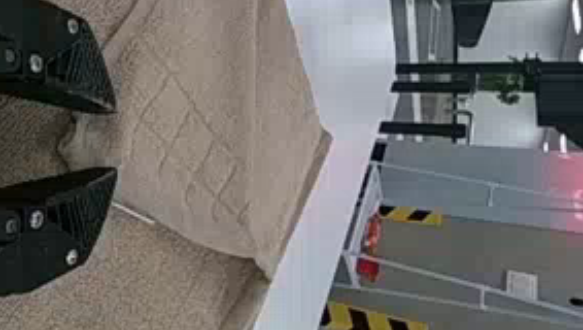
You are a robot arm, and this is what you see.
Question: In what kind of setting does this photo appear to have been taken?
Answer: It appears to have been taken indoors, in a workspace with metal frames and black-and-yellow striped markings.

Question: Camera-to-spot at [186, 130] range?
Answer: 0.26 metres

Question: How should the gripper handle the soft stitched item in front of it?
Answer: It should pinch a fold or edge of the fabric gently and lift slowly to avoid snagging the stitching.

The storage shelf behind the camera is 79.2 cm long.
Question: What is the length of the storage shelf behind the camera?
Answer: 79.2 cm

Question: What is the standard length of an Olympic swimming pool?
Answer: 50 metres

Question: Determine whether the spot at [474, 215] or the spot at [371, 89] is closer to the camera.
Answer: the spot at [371, 89]

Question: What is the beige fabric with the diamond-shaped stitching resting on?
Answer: The beige fabric is resting on a white surface.

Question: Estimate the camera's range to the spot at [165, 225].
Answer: 0.25 metres

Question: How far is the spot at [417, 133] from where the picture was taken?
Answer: 2.25 metres

